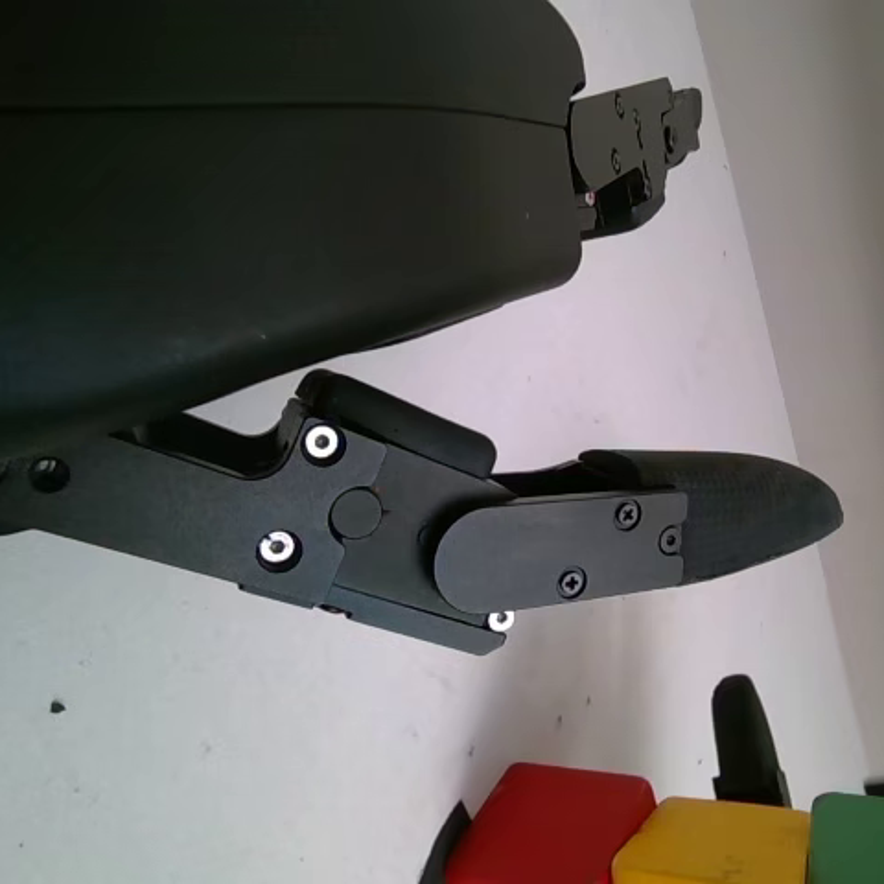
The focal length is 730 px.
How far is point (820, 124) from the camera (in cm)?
44.0
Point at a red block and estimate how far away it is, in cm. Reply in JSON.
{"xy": [553, 824], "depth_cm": 19.9}
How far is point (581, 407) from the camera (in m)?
0.281
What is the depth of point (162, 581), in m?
0.138
